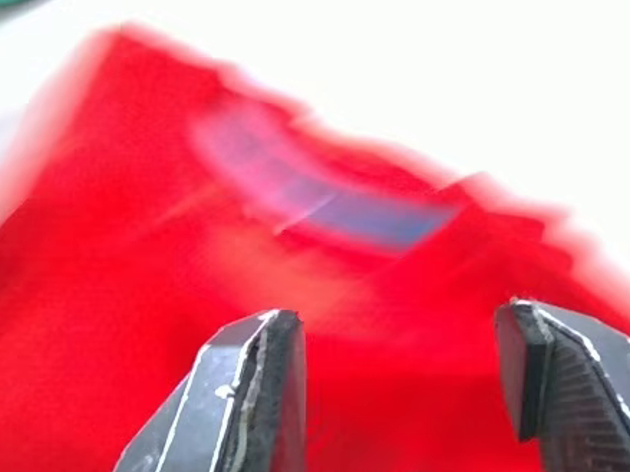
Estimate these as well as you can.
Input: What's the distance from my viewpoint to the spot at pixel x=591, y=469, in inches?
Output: about 2.6 inches
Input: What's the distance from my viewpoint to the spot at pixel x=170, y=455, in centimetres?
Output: about 6.0 centimetres
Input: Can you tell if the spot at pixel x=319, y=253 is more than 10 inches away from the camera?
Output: no
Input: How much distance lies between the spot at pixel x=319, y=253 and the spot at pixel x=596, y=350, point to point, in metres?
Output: about 0.108 metres
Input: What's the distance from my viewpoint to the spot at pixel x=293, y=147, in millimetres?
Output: about 210 millimetres
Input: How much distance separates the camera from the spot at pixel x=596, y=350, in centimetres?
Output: about 6.9 centimetres
